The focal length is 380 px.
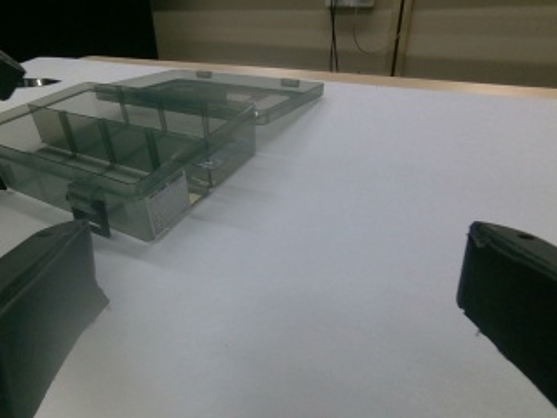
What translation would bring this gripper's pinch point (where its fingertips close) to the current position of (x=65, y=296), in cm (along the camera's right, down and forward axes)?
(-4.0, 1.1, -4.1)

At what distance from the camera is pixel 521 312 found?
2.92 inches

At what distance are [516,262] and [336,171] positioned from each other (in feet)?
0.678

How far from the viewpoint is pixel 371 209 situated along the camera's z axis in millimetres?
239

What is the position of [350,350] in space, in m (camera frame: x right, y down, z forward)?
(0.029, 0.059, 0.160)

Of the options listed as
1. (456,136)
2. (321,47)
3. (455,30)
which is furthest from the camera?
(321,47)

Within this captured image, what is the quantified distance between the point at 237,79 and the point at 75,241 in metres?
0.413

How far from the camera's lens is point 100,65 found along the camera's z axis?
0.559m

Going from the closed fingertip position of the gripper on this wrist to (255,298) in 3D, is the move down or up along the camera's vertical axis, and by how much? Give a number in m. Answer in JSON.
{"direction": "down", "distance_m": 0.037}

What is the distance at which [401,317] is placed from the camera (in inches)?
6.83

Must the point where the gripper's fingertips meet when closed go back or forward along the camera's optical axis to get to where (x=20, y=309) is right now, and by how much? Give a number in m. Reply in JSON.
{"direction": "back", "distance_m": 0.055}

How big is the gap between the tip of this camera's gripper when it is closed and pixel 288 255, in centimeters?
9.7

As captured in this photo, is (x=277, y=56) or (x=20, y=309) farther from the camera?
(x=277, y=56)

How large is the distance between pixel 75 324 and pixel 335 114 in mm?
327

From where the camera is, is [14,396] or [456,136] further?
[456,136]

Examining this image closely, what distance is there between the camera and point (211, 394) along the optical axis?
0.473 ft

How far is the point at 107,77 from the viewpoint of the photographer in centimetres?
50.5

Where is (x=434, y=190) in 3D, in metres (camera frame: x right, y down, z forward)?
(0.100, -0.012, 0.255)

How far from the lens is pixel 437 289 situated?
0.186 meters

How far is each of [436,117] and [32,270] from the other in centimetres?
35.1

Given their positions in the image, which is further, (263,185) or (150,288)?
(263,185)

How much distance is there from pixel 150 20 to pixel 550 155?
4.584 ft

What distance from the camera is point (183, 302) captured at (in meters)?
0.182

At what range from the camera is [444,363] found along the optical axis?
155 mm

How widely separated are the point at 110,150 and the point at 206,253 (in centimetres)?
13.8

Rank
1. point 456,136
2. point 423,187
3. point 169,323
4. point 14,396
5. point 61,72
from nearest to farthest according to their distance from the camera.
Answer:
point 14,396
point 169,323
point 423,187
point 456,136
point 61,72

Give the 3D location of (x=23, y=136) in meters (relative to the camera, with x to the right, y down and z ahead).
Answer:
(-0.224, -0.064, 0.310)
